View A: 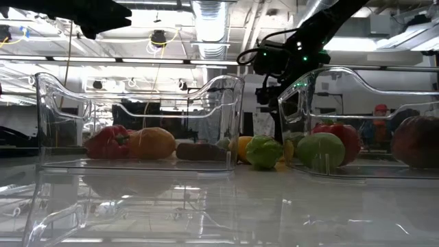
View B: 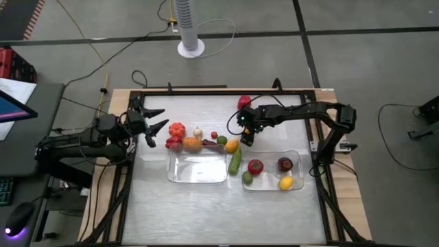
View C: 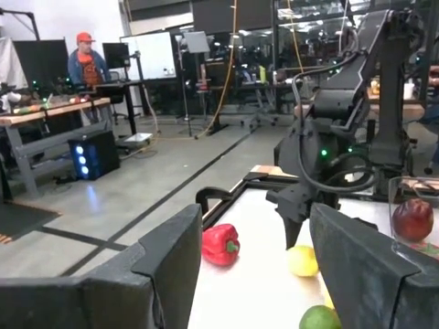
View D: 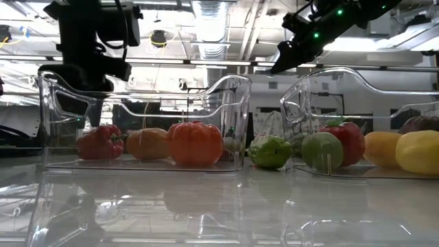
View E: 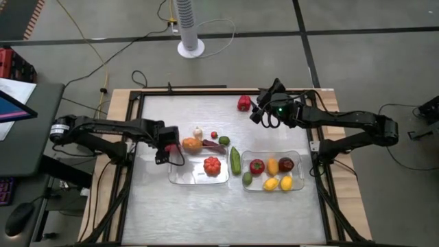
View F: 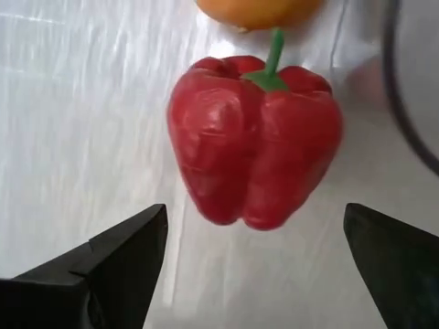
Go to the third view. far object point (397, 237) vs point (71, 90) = point (71, 90)
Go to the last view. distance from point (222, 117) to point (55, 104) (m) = 0.14
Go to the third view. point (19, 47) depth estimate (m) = 3.56
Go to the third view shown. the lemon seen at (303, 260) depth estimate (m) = 0.48
